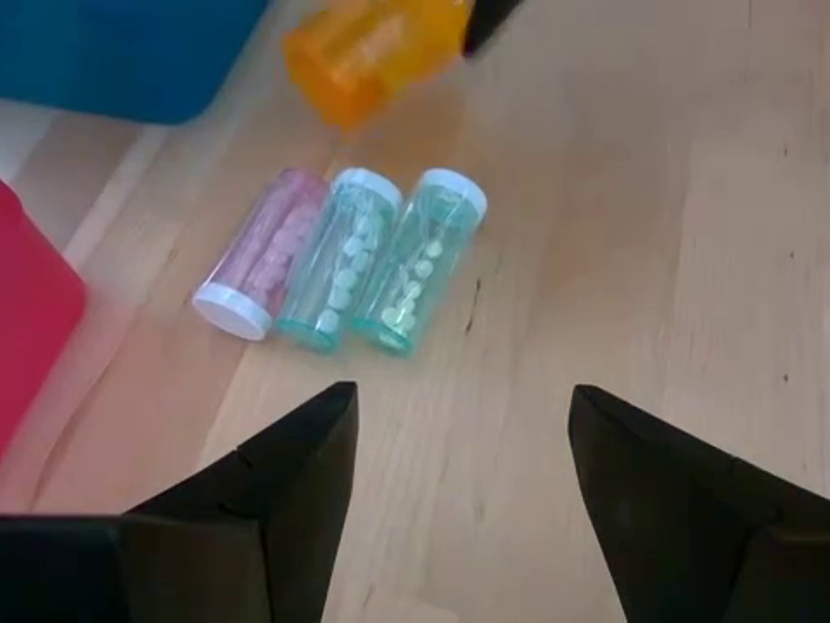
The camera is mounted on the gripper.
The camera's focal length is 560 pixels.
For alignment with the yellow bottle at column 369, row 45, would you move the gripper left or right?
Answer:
left
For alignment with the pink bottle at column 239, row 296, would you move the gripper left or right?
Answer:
left
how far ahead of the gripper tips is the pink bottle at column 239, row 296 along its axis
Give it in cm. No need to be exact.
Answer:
8 centimeters
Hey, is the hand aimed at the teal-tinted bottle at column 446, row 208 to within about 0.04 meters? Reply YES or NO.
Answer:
YES
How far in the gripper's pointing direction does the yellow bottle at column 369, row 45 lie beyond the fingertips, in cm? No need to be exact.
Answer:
13 centimeters
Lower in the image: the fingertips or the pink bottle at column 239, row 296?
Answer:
the fingertips
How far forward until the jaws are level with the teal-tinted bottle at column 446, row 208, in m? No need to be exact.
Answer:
0.10 meters
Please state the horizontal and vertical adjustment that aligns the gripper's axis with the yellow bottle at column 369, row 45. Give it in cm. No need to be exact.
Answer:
left by 3 centimeters, up by 8 centimeters
